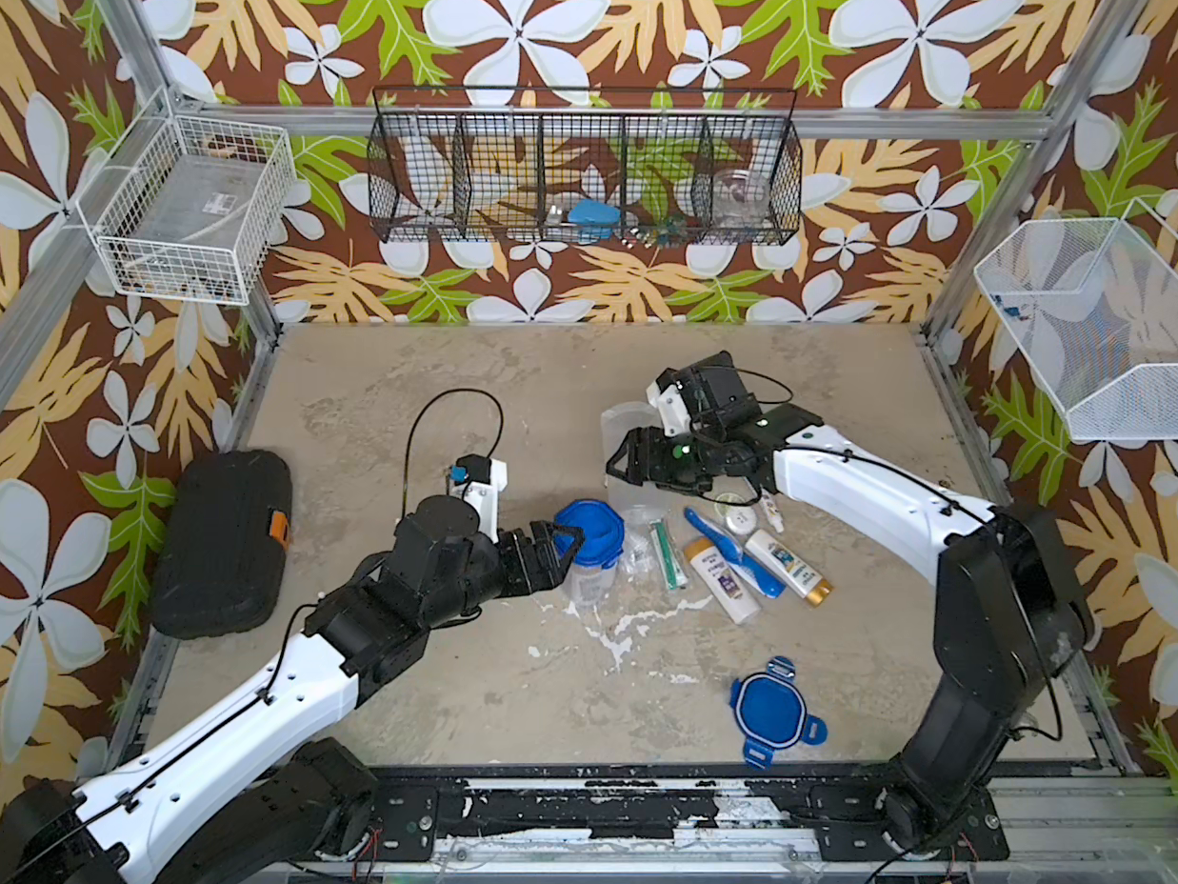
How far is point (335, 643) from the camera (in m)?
0.549
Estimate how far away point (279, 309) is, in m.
1.243
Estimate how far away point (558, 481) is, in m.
1.023
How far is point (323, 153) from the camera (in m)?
1.011
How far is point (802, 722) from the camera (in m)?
0.821
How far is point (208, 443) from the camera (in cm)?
108.4
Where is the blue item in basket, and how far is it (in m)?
(592, 218), 0.961 m
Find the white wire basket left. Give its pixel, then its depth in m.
(190, 208), 0.868 m
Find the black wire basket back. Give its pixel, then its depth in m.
(543, 166), 0.988 m
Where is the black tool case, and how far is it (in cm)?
(222, 543), 90.2 cm
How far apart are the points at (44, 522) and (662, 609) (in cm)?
71.2
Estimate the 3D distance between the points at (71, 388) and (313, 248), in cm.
45.7
